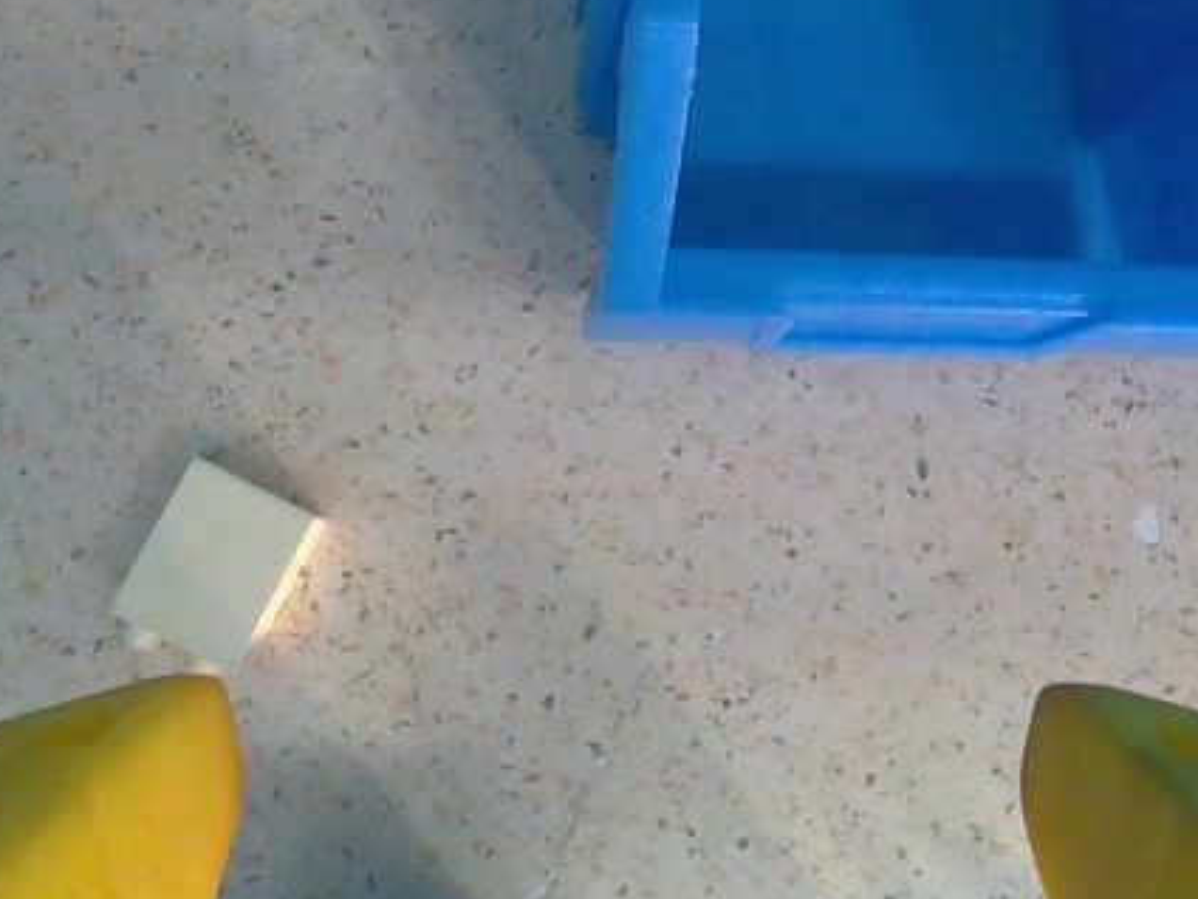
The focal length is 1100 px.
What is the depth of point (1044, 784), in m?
0.09
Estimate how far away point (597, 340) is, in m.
0.27
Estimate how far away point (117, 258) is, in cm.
27.1
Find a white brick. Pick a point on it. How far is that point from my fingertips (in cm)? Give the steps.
Where the fingertips would meet: pixel (627, 742), depth: about 9.3 cm
White brick: pixel (216, 561), depth: about 24.5 cm
Forward = object depth - fingertip depth = 24.5 - 9.3 = 15.2 cm
Right of the fingertips: about -9.0 cm
Down from the fingertips: about 1.6 cm
Distance = sqrt(forward^2 + right^2 + down^2) = sqrt(15.2^2 + (-9.0)^2 + 1.6^2) = 17.7 cm
